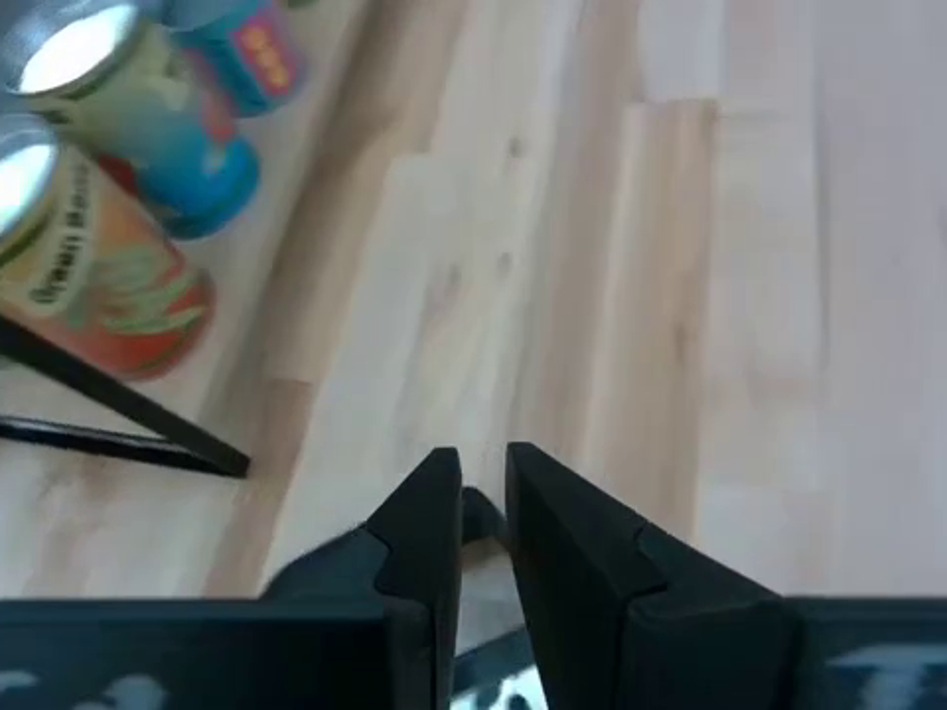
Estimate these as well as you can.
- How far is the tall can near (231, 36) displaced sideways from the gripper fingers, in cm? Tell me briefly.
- About 10.7 centimetres left, I think.
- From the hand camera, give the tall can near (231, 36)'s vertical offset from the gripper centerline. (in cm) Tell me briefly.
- Should be 10.0 centimetres up.
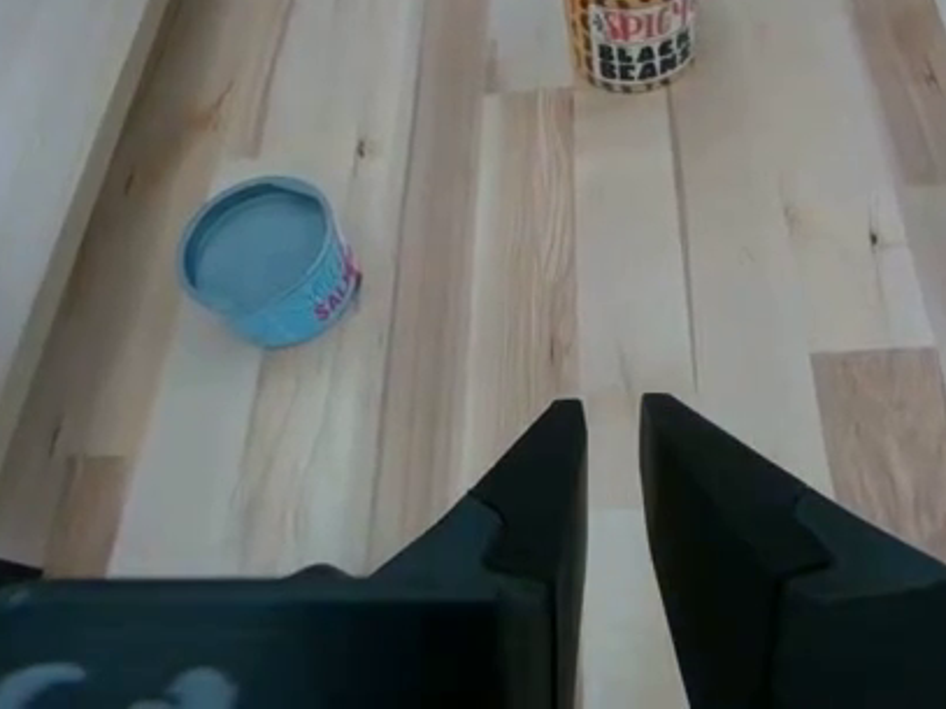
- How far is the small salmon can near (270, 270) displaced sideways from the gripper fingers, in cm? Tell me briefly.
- About 12.0 centimetres left, I think.
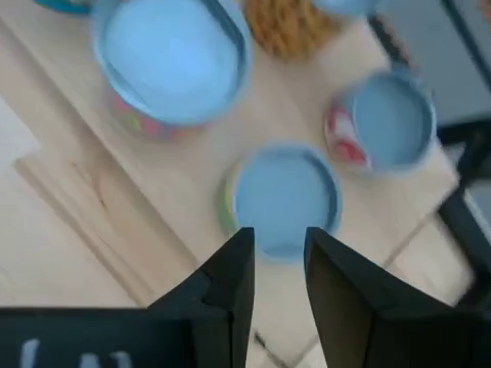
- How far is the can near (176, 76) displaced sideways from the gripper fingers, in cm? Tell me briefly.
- About 4.1 centimetres left, I think.
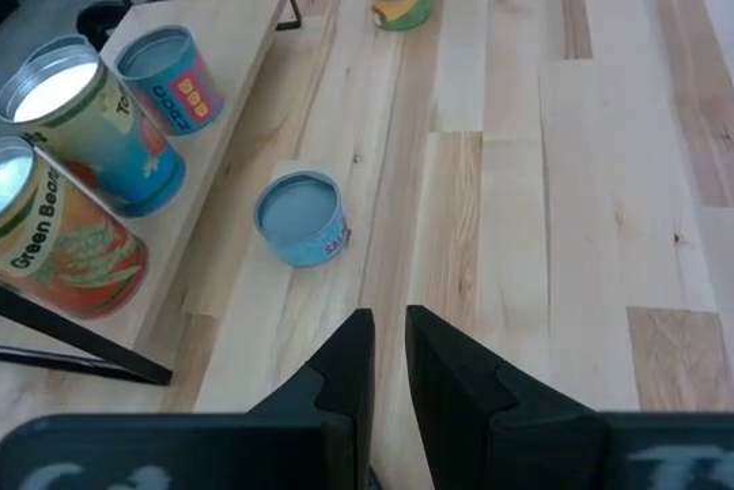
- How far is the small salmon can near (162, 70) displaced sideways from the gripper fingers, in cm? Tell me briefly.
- About 14.8 centimetres left, I think.
